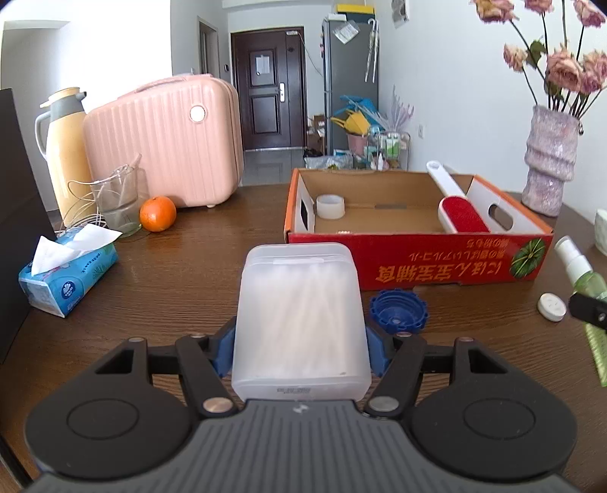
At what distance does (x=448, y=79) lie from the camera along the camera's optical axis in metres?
1.186

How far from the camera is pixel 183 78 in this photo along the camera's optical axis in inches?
17.32

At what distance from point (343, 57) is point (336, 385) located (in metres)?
3.122

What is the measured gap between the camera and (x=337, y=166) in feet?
8.601

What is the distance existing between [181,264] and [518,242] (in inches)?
16.31

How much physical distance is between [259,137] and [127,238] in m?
4.526

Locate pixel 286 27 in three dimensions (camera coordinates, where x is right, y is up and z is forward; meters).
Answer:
(-0.242, 3.584, 3.455)

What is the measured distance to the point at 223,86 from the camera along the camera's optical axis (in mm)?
404

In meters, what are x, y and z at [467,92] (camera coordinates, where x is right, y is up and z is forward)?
(0.800, 0.775, 1.036)

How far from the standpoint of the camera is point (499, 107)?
2.721ft

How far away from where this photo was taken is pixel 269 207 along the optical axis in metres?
0.497

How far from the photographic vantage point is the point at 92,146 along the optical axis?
40.2cm

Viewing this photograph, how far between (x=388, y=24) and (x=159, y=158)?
102.69 inches

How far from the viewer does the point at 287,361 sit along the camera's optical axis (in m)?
0.105

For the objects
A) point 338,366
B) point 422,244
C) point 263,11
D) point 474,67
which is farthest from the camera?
point 263,11

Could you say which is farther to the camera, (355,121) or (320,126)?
(320,126)

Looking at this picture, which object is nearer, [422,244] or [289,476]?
[289,476]

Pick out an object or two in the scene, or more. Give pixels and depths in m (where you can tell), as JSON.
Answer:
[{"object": "pink case", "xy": [166, 140], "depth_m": 0.420}, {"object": "blue cap", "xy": [398, 310], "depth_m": 0.246}, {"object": "tissue pack", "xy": [68, 273], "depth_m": 0.263}, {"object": "white round cap", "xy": [552, 306]}, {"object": "wooden table", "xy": [182, 280], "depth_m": 0.321}, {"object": "glass jug", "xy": [121, 200]}]
